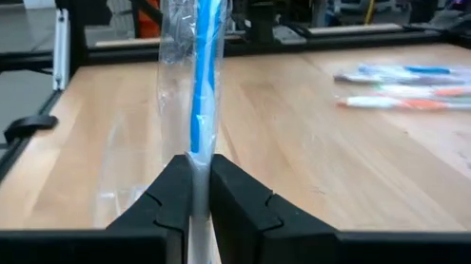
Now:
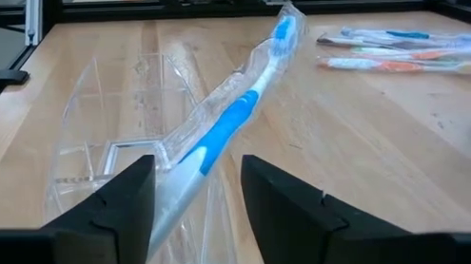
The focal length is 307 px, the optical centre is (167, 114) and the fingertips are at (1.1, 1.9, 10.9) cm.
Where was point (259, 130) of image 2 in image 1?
[279, 174]
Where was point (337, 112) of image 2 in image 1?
[359, 154]
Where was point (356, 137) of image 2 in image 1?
[381, 180]
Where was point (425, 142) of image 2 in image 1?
[453, 184]
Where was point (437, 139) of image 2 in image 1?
[465, 180]
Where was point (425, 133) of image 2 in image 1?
[453, 174]
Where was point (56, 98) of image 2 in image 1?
[83, 142]
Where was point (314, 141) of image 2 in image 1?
[337, 184]
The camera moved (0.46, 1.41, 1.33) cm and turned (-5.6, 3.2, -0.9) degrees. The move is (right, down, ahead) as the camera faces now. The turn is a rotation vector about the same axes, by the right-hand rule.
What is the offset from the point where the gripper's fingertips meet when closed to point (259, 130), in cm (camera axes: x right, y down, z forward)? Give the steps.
In image 1: (279, 174)
Lens distortion: small
Without the rotation = (279, 174) rotated by (5.6, -3.2, 0.9) degrees = (258, 144)
Shift in y = 144 - 130 = 14 px
Pixels from centre = 144 - 114 = 30 px
Depth = (focal length * move down - pixels from centre * move ahead) / shift = (307 * 1.41 - 30 * 1.33) / 14 = (432.87 - 39.9) / 14 = 392.97 / 14 = 28.1 cm
Right of the camera = (x - centre x) * depth / focal length = (259 - 167) * 28.1 / 307 = 8.4 cm
Down from the camera = (y - centre y) * depth / focal length = (130 - 114) * 28.1 / 307 = 1.5 cm
Offset = (right, down, depth) - fingertips = (8.4, 1.5, 28.1) - (1.1, 1.9, 10.9) = (7.3, -0.4, 17.2) cm
Would the fingertips close on that exact spot? no
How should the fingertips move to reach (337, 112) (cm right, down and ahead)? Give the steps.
In image 1: (359, 154)
Lens distortion: small
Without the rotation = (359, 154) rotated by (5.6, -3.2, 0.9) degrees = (334, 126)
Shift in y = 126 - 112 = 14 px
Pixels from centre = 126 - 114 = 12 px
Depth = (focal length * move down - pixels from centre * move ahead) / shift = (307 * 1.41 - 12 * 1.33) / 14 = (432.87 - 15.96) / 14 = 416.91 / 14 = 29.8 cm
Right of the camera = (x - centre x) * depth / focal length = (337 - 167) * 29.8 / 307 = 16.5 cm
Down from the camera = (y - centre y) * depth / focal length = (112 - 114) * 29.8 / 307 = -0.2 cm
Offset = (right, down, depth) - fingertips = (16.5, -0.2, 29.8) - (1.1, 1.9, 10.9) = (15.4, -2.1, 18.9) cm
Would the fingertips close on that exact spot? no
